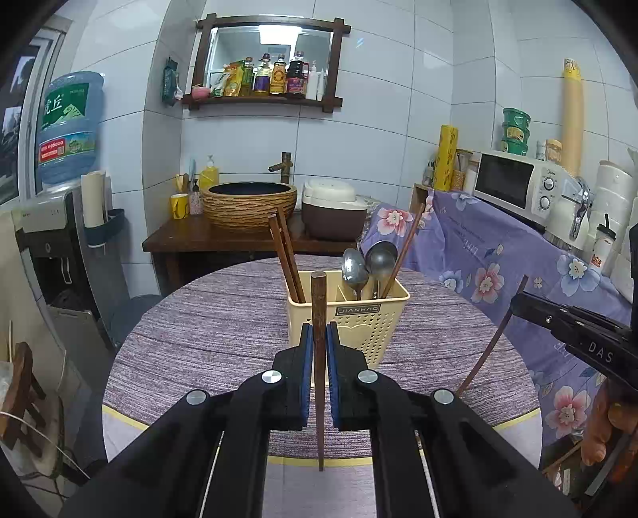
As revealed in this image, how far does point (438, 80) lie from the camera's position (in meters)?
1.003

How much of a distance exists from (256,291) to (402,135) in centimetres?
116.9

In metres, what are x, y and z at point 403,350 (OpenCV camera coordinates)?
(0.149, 0.148, 0.400)

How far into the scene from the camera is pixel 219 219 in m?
0.806

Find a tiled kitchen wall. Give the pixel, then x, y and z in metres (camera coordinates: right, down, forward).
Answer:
(378,120), at (0.310, -0.778, 1.098)

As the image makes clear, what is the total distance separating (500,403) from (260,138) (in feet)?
4.239

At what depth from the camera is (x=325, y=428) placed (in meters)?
0.263

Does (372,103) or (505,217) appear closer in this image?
(505,217)

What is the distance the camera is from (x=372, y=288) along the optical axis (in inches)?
12.74

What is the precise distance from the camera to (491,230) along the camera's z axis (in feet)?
2.523

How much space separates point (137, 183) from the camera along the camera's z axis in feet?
2.189

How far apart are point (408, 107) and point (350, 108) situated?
34.5 cm

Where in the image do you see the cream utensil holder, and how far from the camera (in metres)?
(358, 322), 0.276 metres

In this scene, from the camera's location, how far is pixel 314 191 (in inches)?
30.42

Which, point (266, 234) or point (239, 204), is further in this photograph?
point (266, 234)

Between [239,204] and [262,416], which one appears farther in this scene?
[239,204]

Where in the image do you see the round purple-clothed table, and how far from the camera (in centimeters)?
[199, 342], 36.8 centimeters

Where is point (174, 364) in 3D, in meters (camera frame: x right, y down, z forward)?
(-0.228, 0.153, 0.314)

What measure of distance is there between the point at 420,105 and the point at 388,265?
128.6 centimetres

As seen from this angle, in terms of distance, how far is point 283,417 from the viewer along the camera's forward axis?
6.5 centimetres
